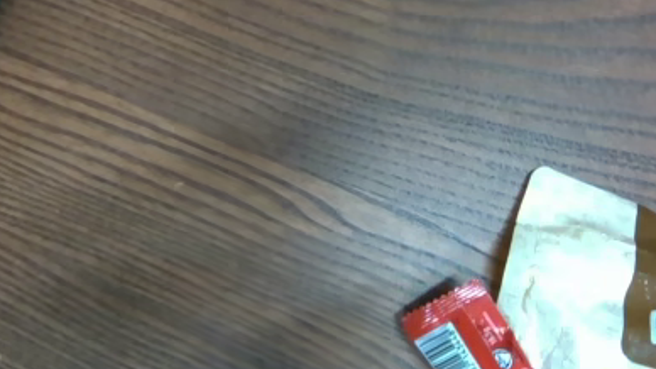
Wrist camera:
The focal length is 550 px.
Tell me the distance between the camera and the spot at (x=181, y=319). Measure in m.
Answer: 0.216 m.
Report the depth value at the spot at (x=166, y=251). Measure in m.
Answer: 0.218 m.
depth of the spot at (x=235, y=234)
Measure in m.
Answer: 0.221 m.
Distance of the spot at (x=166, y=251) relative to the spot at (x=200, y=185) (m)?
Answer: 0.030 m.
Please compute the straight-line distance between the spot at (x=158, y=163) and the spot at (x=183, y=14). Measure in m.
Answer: 0.064 m.
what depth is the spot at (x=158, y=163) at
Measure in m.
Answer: 0.222 m.
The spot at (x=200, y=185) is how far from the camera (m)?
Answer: 0.222 m.
